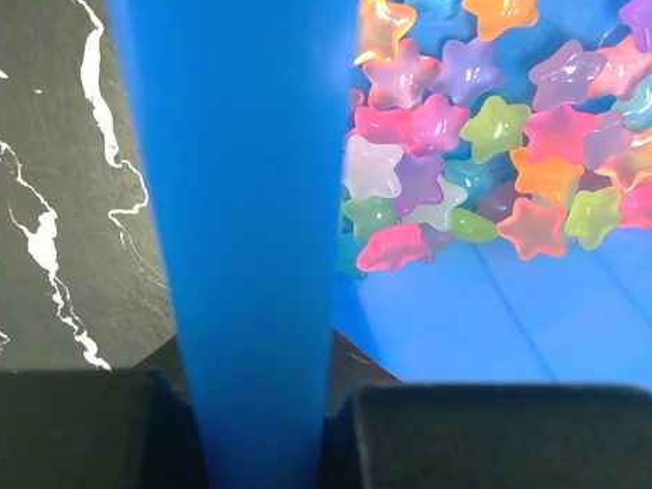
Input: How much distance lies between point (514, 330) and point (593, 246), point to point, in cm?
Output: 4.6 cm.
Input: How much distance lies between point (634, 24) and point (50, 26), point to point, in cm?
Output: 17.5 cm.
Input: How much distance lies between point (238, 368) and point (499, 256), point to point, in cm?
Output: 14.9 cm.
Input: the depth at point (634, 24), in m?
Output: 0.157 m.
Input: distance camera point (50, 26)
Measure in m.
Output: 0.167 m.
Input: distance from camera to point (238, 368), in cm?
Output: 5.0 cm.
